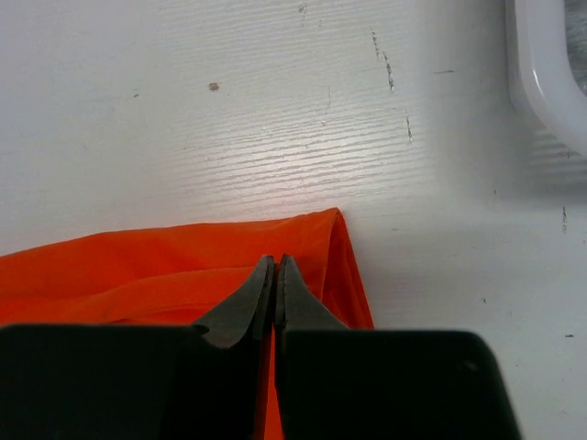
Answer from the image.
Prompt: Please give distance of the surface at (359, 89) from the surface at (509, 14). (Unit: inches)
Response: 3.5 inches

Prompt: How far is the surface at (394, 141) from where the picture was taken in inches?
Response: 8.6 inches

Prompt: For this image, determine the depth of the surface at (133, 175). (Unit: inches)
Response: 9.7 inches

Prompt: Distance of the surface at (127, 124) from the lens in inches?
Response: 9.6 inches

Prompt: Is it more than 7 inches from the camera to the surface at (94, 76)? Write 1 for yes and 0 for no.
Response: 1

